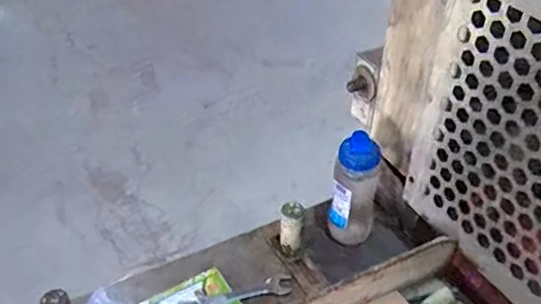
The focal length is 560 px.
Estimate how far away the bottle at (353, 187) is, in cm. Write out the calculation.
Edge pixels: (362, 129), (347, 245)
True size ≈ 18.1 cm
Size in pixels = √((362 − 347)² + (245 − 129)²) = 117 px
Depth = focal length × true size ÷ size in pixels = 560 × 18.1 ÷ 117 = 86.6 cm
